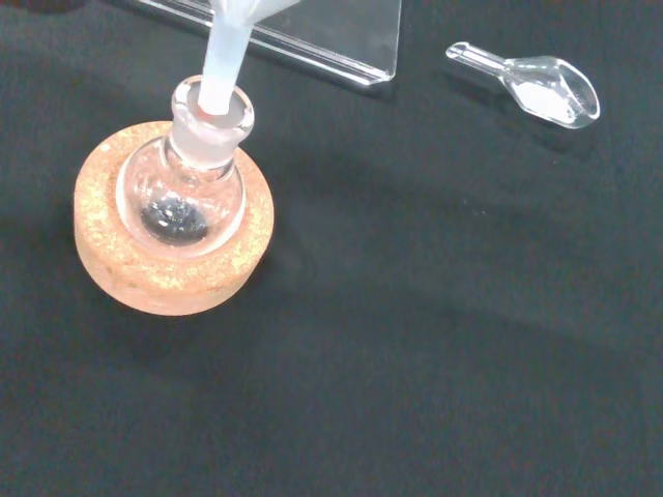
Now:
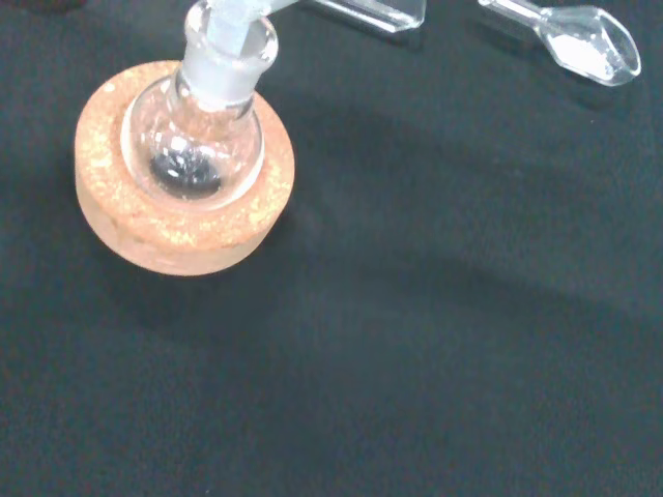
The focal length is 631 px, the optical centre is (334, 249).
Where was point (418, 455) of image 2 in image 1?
[391, 479]
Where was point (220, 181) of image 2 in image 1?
[206, 229]
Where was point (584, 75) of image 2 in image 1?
[548, 119]
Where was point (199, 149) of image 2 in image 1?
[186, 201]
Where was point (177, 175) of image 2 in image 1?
[167, 225]
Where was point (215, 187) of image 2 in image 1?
[202, 235]
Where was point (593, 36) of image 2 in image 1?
[553, 84]
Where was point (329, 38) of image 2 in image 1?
[308, 92]
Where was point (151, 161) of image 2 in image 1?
[143, 212]
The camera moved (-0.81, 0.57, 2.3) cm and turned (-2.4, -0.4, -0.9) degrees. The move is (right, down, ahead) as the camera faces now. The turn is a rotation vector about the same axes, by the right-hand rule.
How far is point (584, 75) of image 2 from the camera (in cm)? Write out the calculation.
Match in image 1: (548, 119)
Lens distortion: small
Without the rotation = (548, 119) rotated by (2.4, 0.4, 0.9) degrees = (557, 94)
Parallax in x = 557 − 584 = -27 px
Pixels from centre = 557 − 334 = 223 px
Depth = (focal length × move right − pixels from centre × move ahead) ÷ parallax = (631 × (-0.81) − 223 × 2.3) ÷ (-27) = (-511.11 − 512.9) ÷ (-27) = -1024.01 ÷ (-27) = 37.9 cm
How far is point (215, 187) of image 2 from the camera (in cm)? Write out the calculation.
Match in image 1: (202, 235)
Lens distortion: small
Without the rotation = (202, 235) rotated by (2.4, 0.4, 0.9) degrees = (207, 207)
Parallax in y = 207 − 187 = 20 px
Pixels from centre = 207 − 249 = -42 px
Depth = (focal length × move down − pixels from centre × move ahead) ÷ parallax = (631 × 0.57 − (-42) × 2.3) ÷ 20 = (359.67 − (-96.6)) ÷ 20 = 456.27 ÷ 20 = 22.8 cm
